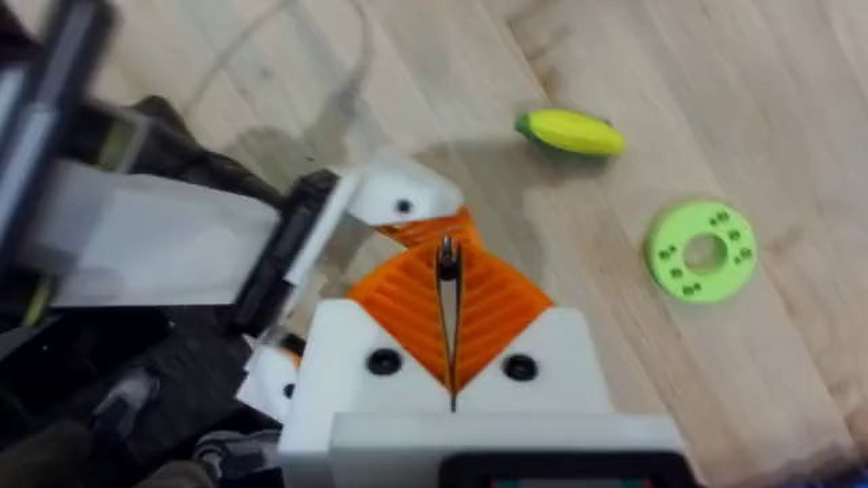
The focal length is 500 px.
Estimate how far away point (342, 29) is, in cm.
42.7
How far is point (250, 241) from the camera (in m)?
0.25
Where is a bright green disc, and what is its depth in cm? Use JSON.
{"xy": [701, 251], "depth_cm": 44.6}
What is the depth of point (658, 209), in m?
0.44
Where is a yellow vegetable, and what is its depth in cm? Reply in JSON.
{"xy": [573, 132], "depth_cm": 40.7}
